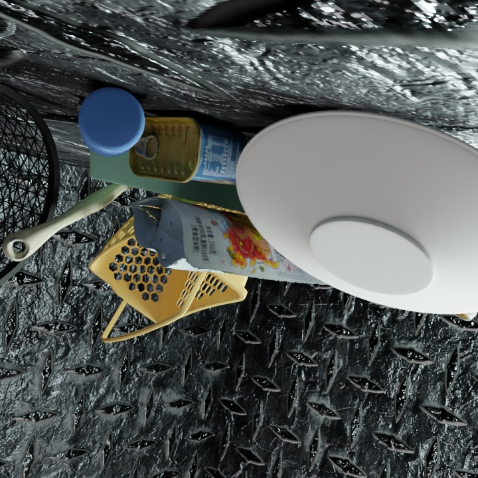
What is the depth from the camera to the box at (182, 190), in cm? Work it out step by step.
Opposite edges: (89, 160), (237, 195)
True size across the line of sight ≈ 15.9 cm
Apparent size = √((237 − 89)² + (195 − 160)²) = 152 px
Focal length ≈ 610 px
Distance = focal length × true size / apparent size = 610 × 15.9 / 152 = 63.8 cm
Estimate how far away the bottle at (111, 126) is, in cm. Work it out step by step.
Opposite edges: (111, 87), (111, 156)
True size across the line of sight ≈ 5.8 cm
Apparent size = 156 − 87 = 69 px
Distance = focal length × true size / apparent size = 610 × 5.8 / 69 = 51.3 cm
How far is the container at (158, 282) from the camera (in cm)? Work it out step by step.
Opposite edges: (104, 330), (247, 279)
True size across the line of sight ≈ 17.2 cm
Apparent size = √((247 − 104)² + (330 − 279)²) = 152 px
Distance = focal length × true size / apparent size = 610 × 17.2 / 152 = 69.0 cm
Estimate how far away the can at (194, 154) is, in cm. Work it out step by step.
Opposite edges: (131, 148), (237, 163)
True size across the line of sight ≈ 9.4 cm
Apparent size = √((237 − 131)² + (163 − 148)²) = 107 px
Distance = focal length × true size / apparent size = 610 × 9.4 / 107 = 53.6 cm
